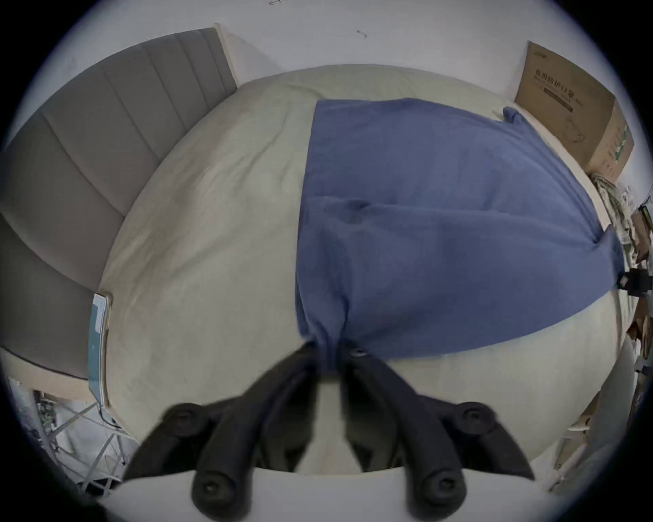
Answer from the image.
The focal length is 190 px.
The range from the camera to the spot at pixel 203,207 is 7.5 inches.
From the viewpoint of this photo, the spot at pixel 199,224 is 7.1 inches away.
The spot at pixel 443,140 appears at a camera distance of 7.5 inches.
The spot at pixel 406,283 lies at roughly 4.7 inches from the camera.
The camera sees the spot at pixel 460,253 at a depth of 4.8 inches.
